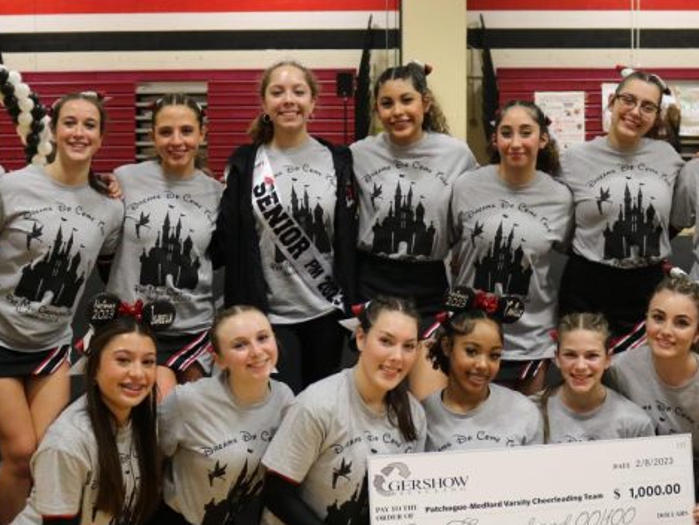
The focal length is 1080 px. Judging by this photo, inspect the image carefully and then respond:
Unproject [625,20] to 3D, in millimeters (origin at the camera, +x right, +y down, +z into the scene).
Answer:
(4632, -4069, 17858)

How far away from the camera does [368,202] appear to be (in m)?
4.19

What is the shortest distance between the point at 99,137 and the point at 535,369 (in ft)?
5.93

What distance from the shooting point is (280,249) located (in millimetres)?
4075

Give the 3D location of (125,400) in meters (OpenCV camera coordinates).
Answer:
(-0.65, 0.40, 3.18)

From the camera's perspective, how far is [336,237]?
4.10m

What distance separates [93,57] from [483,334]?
1610 cm

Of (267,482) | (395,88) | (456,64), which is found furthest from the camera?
(456,64)

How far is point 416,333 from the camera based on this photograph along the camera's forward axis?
135 inches

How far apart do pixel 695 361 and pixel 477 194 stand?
1003 millimetres

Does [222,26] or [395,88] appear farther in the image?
[222,26]

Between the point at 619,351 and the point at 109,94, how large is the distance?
15.6 metres

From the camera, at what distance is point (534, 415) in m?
3.69

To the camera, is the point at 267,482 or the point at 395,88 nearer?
the point at 267,482

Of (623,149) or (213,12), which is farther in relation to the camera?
(213,12)

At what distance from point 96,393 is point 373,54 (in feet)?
50.4

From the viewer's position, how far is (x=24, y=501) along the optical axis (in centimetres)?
373

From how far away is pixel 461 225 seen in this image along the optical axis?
4.10m

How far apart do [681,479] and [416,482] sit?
88 centimetres

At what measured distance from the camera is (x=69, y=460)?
310 centimetres

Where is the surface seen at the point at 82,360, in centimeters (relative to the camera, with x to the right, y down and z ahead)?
(-81, 30, 336)

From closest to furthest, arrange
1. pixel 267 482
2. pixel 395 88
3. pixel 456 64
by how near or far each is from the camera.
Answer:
pixel 267 482, pixel 395 88, pixel 456 64

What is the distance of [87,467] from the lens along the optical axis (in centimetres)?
313
